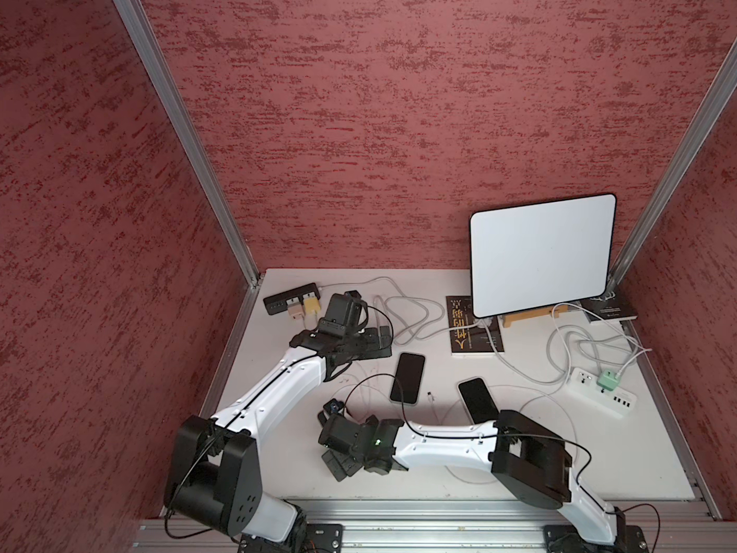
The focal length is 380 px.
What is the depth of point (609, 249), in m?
1.069
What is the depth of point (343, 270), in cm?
124.8
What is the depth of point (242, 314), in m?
1.199
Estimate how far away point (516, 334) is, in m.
1.084
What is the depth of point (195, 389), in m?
0.970
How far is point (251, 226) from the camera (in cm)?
112.5
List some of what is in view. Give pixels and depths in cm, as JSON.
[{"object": "black booklet right corner", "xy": [612, 307], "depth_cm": 114.2}, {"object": "white tablet panel", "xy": [542, 254], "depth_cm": 102.8}, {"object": "black power strip", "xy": [277, 303], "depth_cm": 111.5}, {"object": "wooden tablet stand", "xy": [507, 320], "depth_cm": 108.7}]
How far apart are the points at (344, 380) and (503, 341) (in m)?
0.453
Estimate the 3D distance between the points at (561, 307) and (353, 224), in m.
0.650
